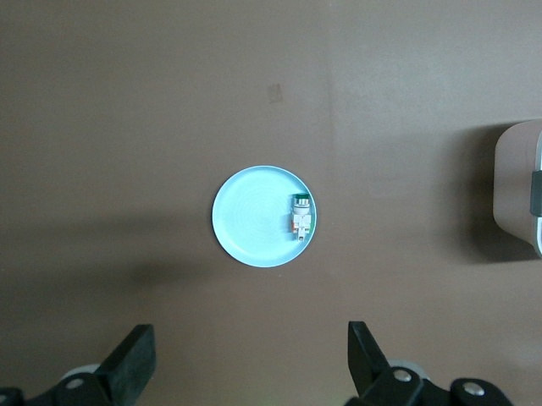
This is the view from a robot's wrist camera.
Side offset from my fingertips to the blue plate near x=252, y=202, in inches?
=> Should be 1.1 in to the left.
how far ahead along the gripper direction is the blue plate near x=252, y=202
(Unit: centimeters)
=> The blue plate near x=252, y=202 is 43.1 cm ahead.
